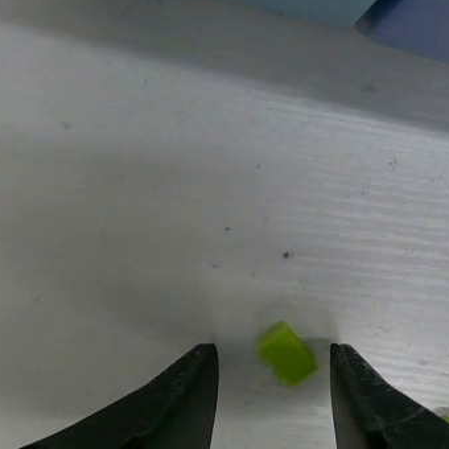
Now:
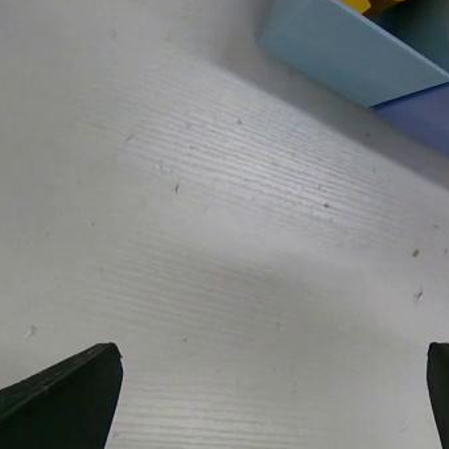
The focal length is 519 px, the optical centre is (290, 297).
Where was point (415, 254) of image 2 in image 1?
out of view
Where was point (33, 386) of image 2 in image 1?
on the gripper
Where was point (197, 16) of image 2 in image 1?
out of view
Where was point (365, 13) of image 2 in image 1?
out of view
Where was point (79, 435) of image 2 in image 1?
on the gripper
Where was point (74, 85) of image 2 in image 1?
out of view
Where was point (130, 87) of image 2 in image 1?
out of view
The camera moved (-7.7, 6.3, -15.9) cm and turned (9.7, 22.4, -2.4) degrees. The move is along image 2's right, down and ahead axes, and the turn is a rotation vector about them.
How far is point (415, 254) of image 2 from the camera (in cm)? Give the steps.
Match in image 1: out of view, so can't triangulate
Depth by eye ≈ 32.5 cm
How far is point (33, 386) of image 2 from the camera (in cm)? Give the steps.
Match in image 1: it moves with the camera, so can't triangulate
Depth by eye ≈ 10.8 cm
